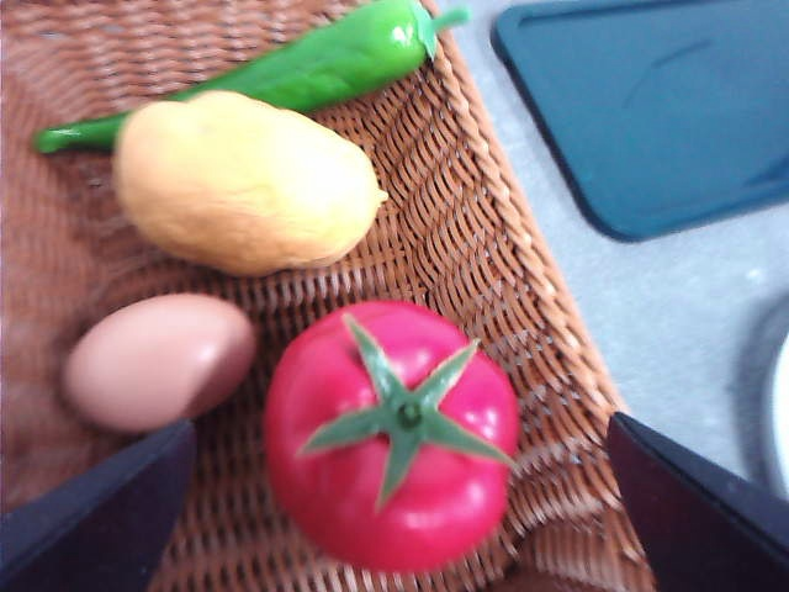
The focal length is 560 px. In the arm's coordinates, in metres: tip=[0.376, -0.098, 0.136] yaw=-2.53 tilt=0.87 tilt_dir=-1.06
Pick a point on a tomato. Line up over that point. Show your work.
Tomato: at (391, 434)
Spot straight below the gripper: (396, 460)
Error right in the image ≈ -0.001 m
Error up in the image ≈ 0.007 m
Image right, in the arm's axes = (cos(yaw), sin(yaw)) = (cos(-2.53), sin(-2.53)) = (-0.819, -0.574)
Image up, in the arm's axes = (-sin(yaw), cos(yaw)) = (0.574, -0.819)
Move = error right × image right + error up × image up = -0.001 × (-0.819, -0.574) + 0.007 × (0.574, -0.819) = (0.005, -0.005) m
New position = tip + move = (0.376, -0.098) + (0.005, -0.005) = (0.381, -0.103) m
Distance to move = √(0.005² + (-0.005)²) = 0.007 m
Lined up to begin with (within 0.02 m)? 0.007 < 0.02, so yes
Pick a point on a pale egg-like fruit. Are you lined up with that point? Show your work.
Pale egg-like fruit: at (157, 359)
Spot straight below the gripper: (396, 460)
Error right in the image ≈ -0.075 m
Error up in the image ≈ 0.037 m
Image right, in the arm's axes = (cos(yaw), sin(yaw)) = (cos(-2.53), sin(-2.53)) = (-0.819, -0.574)
Image up, in the arm's axes = (-sin(yaw), cos(yaw)) = (0.574, -0.819)
Move = error right × image right + error up × image up = -0.075 × (-0.819, -0.574) + 0.037 × (0.574, -0.819) = (0.083, 0.013) m
New position = tip + move = (0.376, -0.098) + (0.083, 0.013) = (0.459, -0.085) m
Distance to move = √(0.083² + 0.013²) = 0.084 m
Lined up (within 0.02 m)? 0.084 ≥ 0.02, so no
